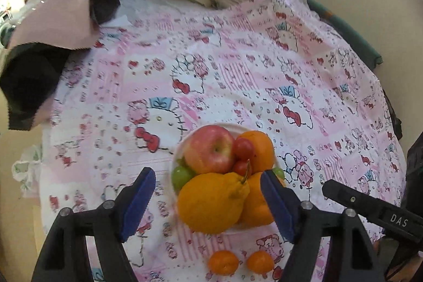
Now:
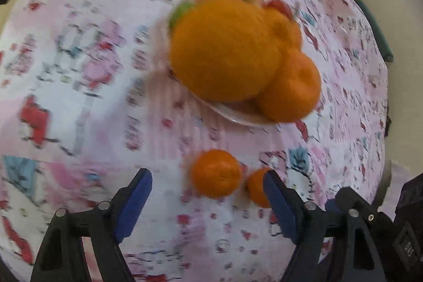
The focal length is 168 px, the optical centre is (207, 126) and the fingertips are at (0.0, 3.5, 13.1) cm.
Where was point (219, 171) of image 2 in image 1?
[222, 263]
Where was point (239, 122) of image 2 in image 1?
[233, 232]
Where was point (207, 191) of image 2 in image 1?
[220, 273]
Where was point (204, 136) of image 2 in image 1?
[214, 242]
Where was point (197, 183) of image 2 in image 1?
[212, 270]
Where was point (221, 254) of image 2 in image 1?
out of view
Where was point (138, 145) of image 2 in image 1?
[176, 255]
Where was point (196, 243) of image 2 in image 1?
out of view
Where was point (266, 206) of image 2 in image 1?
[267, 271]
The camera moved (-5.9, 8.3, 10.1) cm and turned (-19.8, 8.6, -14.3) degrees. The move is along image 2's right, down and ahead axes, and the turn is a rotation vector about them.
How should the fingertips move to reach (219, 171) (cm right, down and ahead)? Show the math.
Match in image 1: (222, 263)
Lens distortion: too large to triangulate
Depth by eye: about 13.1 cm
Right of the camera = (x - centre x) * depth / focal length = (219 - 207) * 13.1 / 168 = 0.9 cm
Down from the camera = (y - centre y) * depth / focal length = (171 - 126) * 13.1 / 168 = 3.5 cm
From the fingertips = (right, down, depth) - fingertips = (0.9, 3.5, 13.1) - (0.0, 3.5, 13.1) = (0.9, 0.0, 0.0) cm
If I closed now, would that point be between the fingertips? yes
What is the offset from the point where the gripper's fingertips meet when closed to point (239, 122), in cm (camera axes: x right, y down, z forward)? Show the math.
Match in image 1: (233, 232)
Lens distortion: large, but it mostly cancels out here
With the camera's turn undone = (233, 232) rotated by (19.8, -8.6, 14.3) degrees = (189, 163)
Parallax in x = 189 - 239 = -50 px
Pixels from centre = 189 - 207 = -18 px
Depth = (focal length * move right - pixels from centre * move ahead) / parallax = (168 * (-5.9) - (-18) * 10.1) / (-50) = (-991.2 - (-181.8)) / (-50) = -809.4 / (-50) = 16.2 cm
Right of the camera = (x - centre x) * depth / focal length = (239 - 207) * 16.2 / 168 = 3.1 cm
Down from the camera = (y - centre y) * depth / focal length = (122 - 126) * 16.2 / 168 = -0.4 cm
From the fingertips = (right, down, depth) - fingertips = (3.1, -0.4, 16.2) - (0.0, 3.5, 13.1) = (3.1, -3.9, 3.1) cm
If I closed now, would that point be between the fingertips? no
